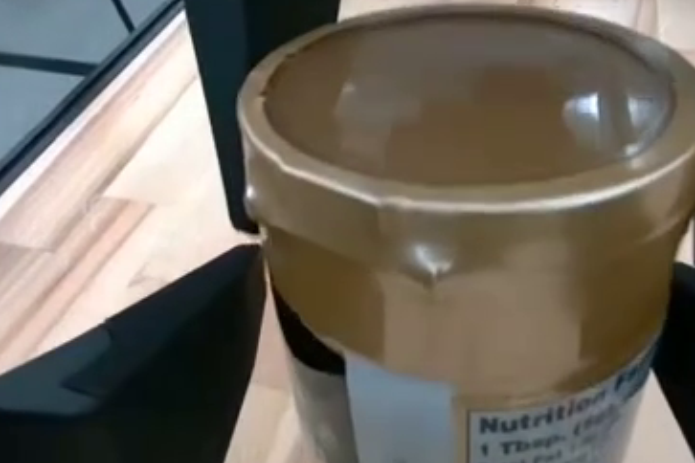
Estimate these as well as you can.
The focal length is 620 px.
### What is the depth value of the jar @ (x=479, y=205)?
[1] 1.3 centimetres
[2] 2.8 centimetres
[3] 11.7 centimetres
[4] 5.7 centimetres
[4]

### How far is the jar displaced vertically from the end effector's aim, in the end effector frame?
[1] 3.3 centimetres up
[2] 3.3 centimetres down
[1]

